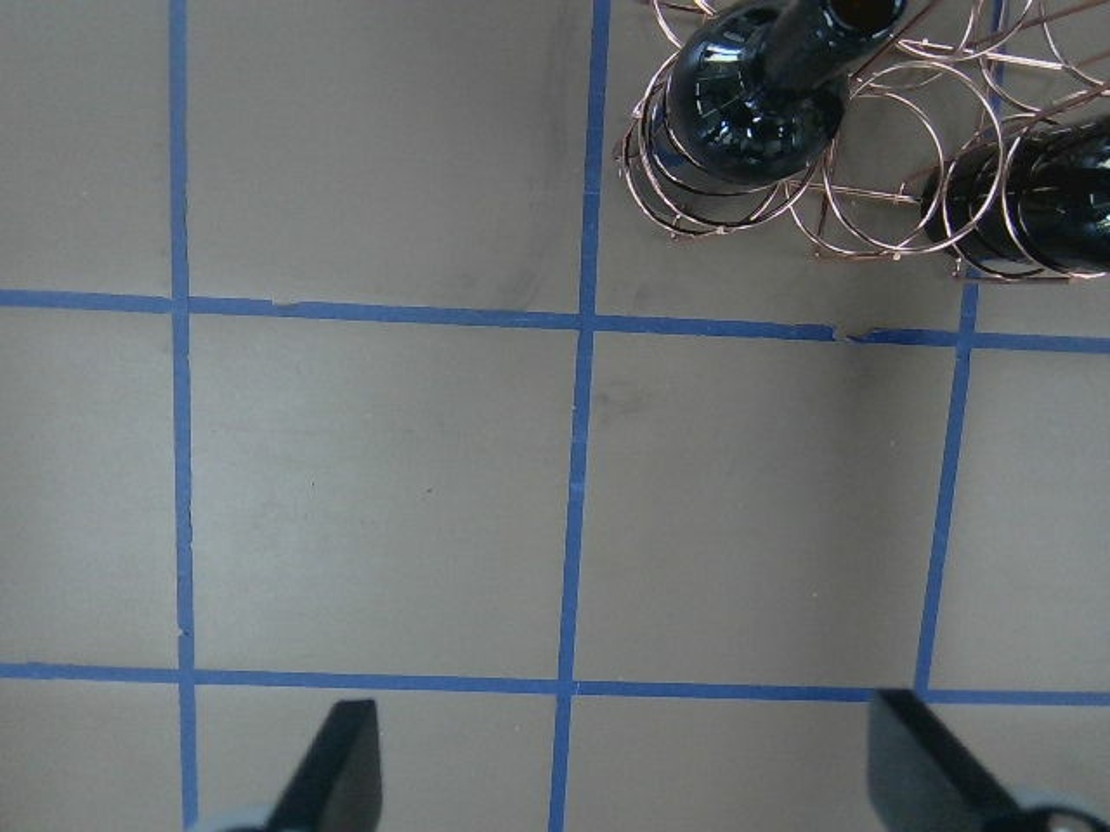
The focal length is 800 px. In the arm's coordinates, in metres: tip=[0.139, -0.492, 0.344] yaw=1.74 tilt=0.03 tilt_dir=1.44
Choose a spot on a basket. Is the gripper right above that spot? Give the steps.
Basket: at (904, 191)
Where the gripper would land: (566, 454)
Offset right in the picture ≈ 0.205 m
Offset up in the picture ≈ 0.158 m
Picture right, in the arm's axes = (cos(yaw), sin(yaw)) = (cos(1.74), sin(1.74)) = (-0.168, 0.986)
Picture up, in the arm's axes = (-sin(yaw), cos(yaw)) = (-0.986, -0.168)
Move = offset right * picture right + offset up * picture up = 0.205 * (-0.168, 0.986) + 0.158 * (-0.986, -0.168) = (-0.190, 0.176) m
New position = tip + move = (0.139, -0.492) + (-0.190, 0.176) = (-0.051, -0.316) m
Length of the move = sqrt((-0.190)^2 + 0.176^2) = 0.259 m
Lined up (within 0.02 m)? 0.259 >= 0.02, so no
